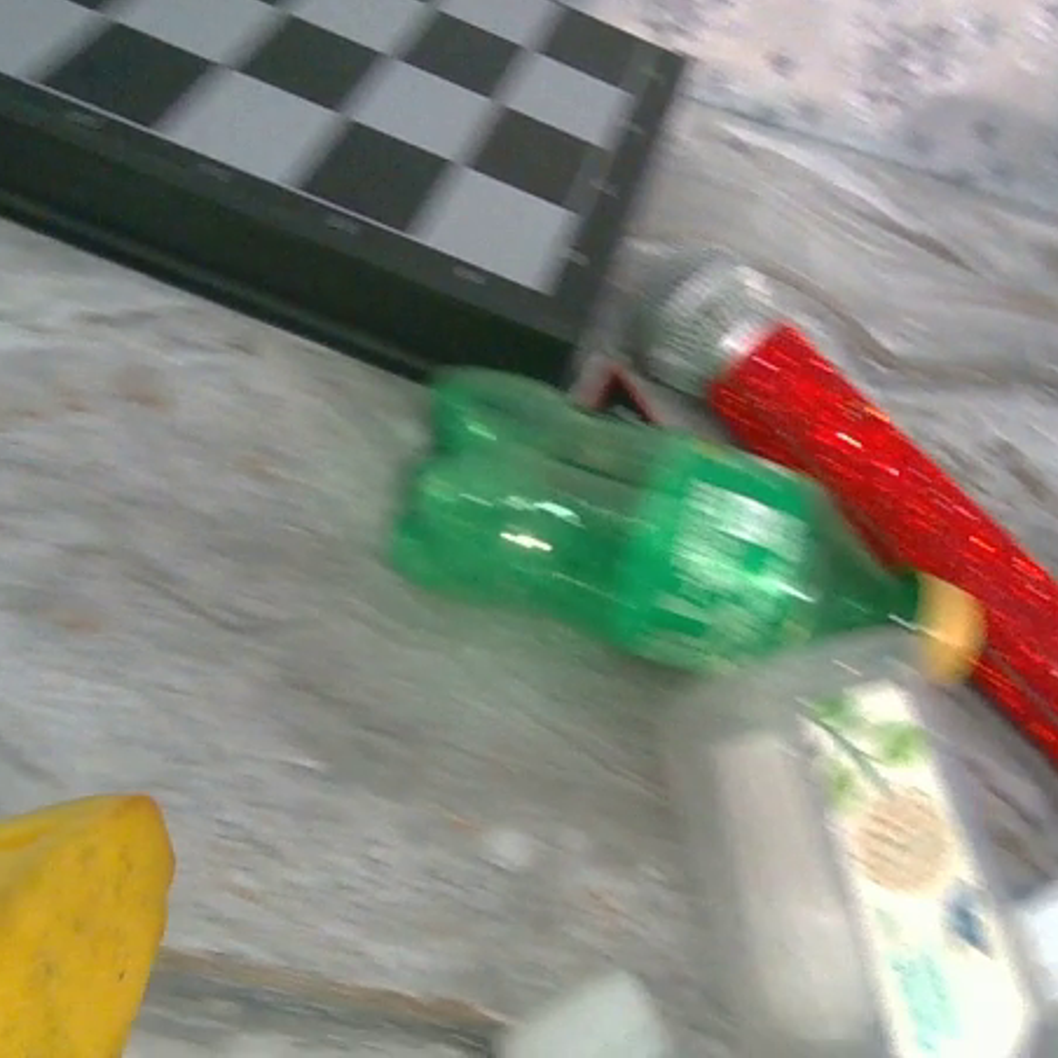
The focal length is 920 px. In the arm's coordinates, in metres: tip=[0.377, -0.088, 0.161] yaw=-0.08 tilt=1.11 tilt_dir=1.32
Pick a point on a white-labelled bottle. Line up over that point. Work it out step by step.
White-labelled bottle: pixel (881, 871)
Where the gripper would land: (423, 1016)
Offset right in the picture ≈ 0.082 m
Offset up in the picture ≈ 0.023 m
Picture right, in the arm's axes = (cos(yaw), sin(yaw)) = (cos(-0.08), sin(-0.08)) = (0.997, -0.080)
Picture up, in the arm's axes = (-sin(yaw), cos(yaw)) = (0.080, 0.997)
Move = offset right * picture right + offset up * picture up = 0.082 * (0.997, -0.080) + 0.023 * (0.080, 0.997) = (0.084, 0.016) m
New position = tip + move = (0.377, -0.088) + (0.084, 0.016) = (0.461, -0.072) m
Distance to move = sqrt(0.084^2 + 0.016^2) = 0.086 m
Lined up before moving (within 0.02 m)? 0.086 >= 0.02, so no
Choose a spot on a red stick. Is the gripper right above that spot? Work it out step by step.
Red stick: pixel (916, 520)
Where the gripper would land: (423, 1016)
Offset right in the picture ≈ 0.127 m
Offset up in the picture ≈ 0.133 m
Picture right, in the arm's axes = (cos(yaw), sin(yaw)) = (cos(-0.08), sin(-0.08)) = (0.997, -0.080)
Picture up, in the arm's axes = (-sin(yaw), cos(yaw)) = (0.080, 0.997)
Move = offset right * picture right + offset up * picture up = 0.127 * (0.997, -0.080) + 0.133 * (0.080, 0.997) = (0.137, 0.122) m
New position = tip + move = (0.377, -0.088) + (0.137, 0.122) = (0.514, 0.034) m
Distance to move = sqrt(0.137^2 + 0.122^2) = 0.183 m
Lined up (within 0.02 m)? 0.183 >= 0.02, so no
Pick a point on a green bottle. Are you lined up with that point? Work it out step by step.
Green bottle: pixel (635, 539)
Where the gripper would land: (423, 1016)
Offset right in the picture ≈ 0.031 m
Offset up in the picture ≈ 0.097 m
Picture right, in the arm's axes = (cos(yaw), sin(yaw)) = (cos(-0.08), sin(-0.08)) = (0.997, -0.080)
Picture up, in the arm's axes = (-sin(yaw), cos(yaw)) = (0.080, 0.997)
Move = offset right * picture right + offset up * picture up = 0.031 * (0.997, -0.080) + 0.097 * (0.080, 0.997) = (0.039, 0.094) m
New position = tip + move = (0.377, -0.088) + (0.039, 0.094) = (0.416, 0.006) m
Distance to move = sqrt(0.039^2 + 0.094^2) = 0.102 m
Lined up (within 0.02 m)? 0.102 >= 0.02, so no
